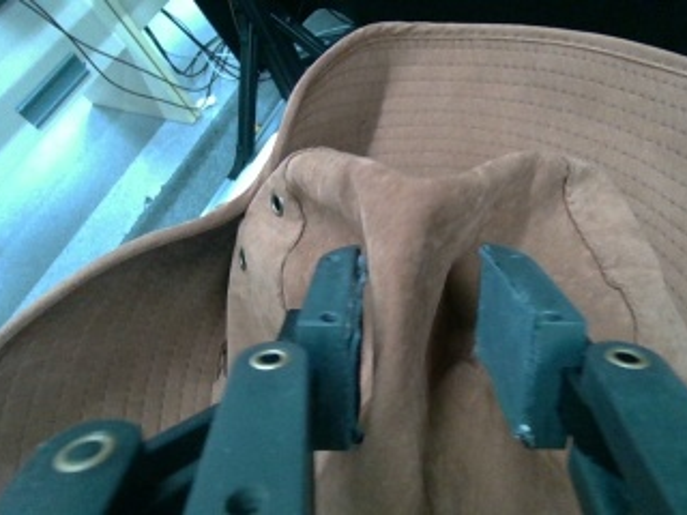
- Depth reading at the spot at 71,365 (centimeters)?
= 17.3
- Does the spot at 518,110 sit beyond the 20 cm mark from the camera? (yes/no)
= Yes
- Which one is closer to the lens, the spot at 56,28 or the spot at 61,271, in this image?
= spot at 56,28
- What's the depth to the spot at 134,20 (centimeters)?
= 134.0
- Next: the spot at 679,258 or the spot at 627,305, which is closer to the camera?
= spot at 627,305
- If I drew a straight line from the spot at 61,271 to the spot at 679,258, how long would it be (centimeters)?
= 164.1
- Calculate the distance from the spot at 627,305 to the spot at 134,20. I need it in centimeters.
= 154.9
